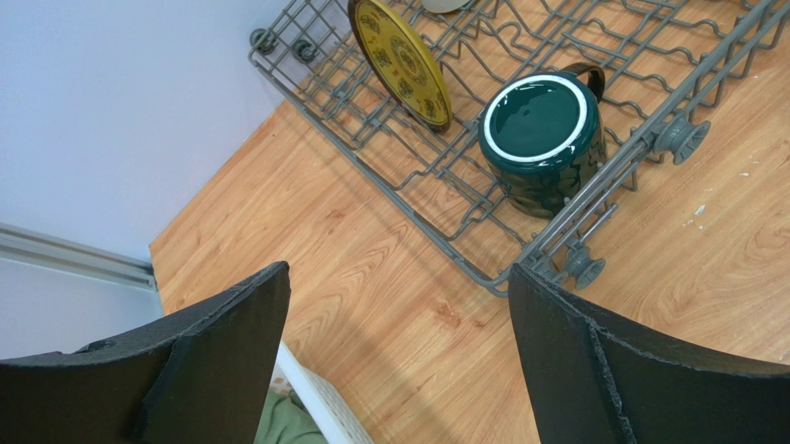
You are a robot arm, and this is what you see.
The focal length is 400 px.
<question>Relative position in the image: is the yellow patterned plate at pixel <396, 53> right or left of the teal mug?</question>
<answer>Left</answer>
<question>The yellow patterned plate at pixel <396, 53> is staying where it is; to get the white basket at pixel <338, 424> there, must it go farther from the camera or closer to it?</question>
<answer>Farther</answer>
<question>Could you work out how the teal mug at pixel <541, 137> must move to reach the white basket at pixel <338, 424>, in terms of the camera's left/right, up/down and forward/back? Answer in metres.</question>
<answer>0.136 meters to the left / 0.189 meters down / 0.012 meters back</answer>
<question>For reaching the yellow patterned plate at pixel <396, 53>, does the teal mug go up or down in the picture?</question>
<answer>Up</answer>
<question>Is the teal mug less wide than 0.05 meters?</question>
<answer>No</answer>
